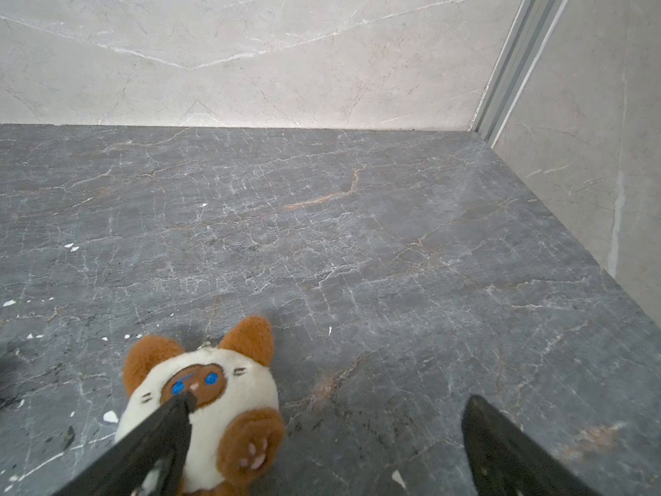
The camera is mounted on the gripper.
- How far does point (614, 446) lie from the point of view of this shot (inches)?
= 6.3
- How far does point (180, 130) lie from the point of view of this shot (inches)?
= 14.8
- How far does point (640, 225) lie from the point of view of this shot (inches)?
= 10.8
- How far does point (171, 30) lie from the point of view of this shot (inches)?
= 13.6
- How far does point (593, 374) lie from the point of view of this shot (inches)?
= 7.4
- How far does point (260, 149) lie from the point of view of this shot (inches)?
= 14.0
